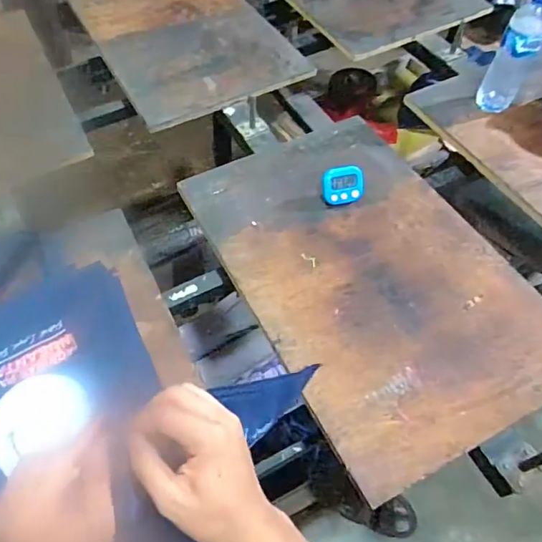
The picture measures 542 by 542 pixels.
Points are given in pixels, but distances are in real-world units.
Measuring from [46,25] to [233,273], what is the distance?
211.7 cm

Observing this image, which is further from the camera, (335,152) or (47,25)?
(47,25)

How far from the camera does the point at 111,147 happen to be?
2208 millimetres

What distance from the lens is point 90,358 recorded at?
2.197ft

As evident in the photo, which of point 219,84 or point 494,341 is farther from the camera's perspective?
point 219,84

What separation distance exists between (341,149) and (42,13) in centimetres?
197.9

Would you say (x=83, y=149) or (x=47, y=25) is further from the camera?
(x=47, y=25)

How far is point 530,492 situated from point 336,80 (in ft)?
4.927

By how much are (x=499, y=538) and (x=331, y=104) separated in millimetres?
1546

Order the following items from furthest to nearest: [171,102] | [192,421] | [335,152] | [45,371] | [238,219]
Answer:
[171,102]
[335,152]
[238,219]
[45,371]
[192,421]

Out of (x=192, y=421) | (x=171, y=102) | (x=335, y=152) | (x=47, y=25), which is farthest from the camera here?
(x=47, y=25)

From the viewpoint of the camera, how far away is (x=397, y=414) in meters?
0.672

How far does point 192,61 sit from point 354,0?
19.24 inches

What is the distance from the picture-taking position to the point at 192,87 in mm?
1075

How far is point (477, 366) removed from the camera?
71.1 cm

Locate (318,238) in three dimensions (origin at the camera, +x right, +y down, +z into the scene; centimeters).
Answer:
(7.8, -5.5, 83.6)

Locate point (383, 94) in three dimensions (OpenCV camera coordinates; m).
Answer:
(0.459, -0.729, 2.041)

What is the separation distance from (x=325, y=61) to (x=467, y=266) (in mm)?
1385

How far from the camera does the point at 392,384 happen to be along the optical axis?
27.45 inches

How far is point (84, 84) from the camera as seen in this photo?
1.335 meters

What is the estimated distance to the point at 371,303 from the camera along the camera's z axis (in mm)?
756

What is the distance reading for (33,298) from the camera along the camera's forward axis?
72.5 centimetres

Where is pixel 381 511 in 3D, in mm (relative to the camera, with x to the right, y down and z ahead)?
(301, 665, 1402)
